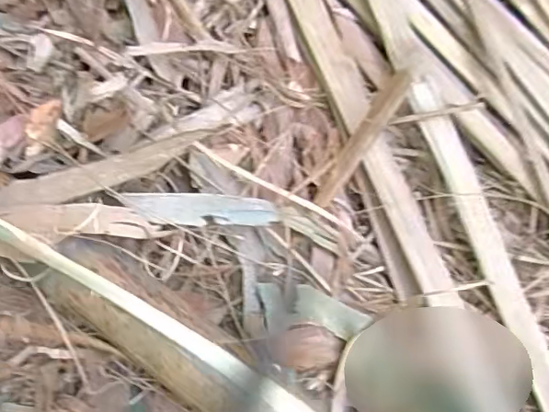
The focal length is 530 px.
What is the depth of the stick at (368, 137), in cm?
45.7
